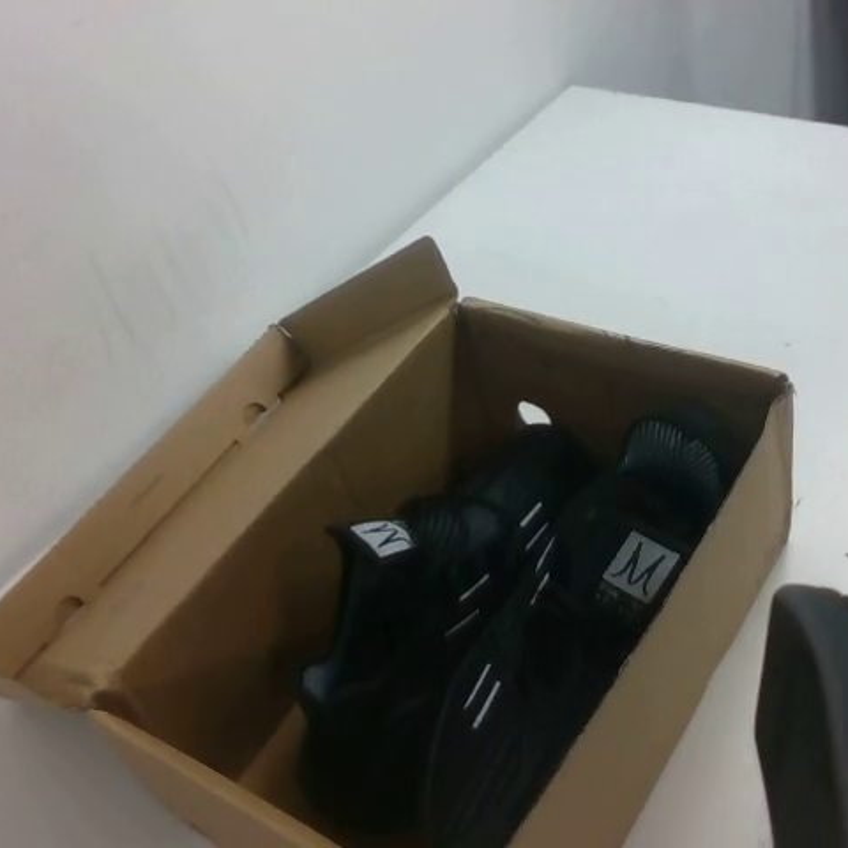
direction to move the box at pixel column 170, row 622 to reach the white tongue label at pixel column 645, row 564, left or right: right
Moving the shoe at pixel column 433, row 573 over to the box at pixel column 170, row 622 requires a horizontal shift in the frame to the left.
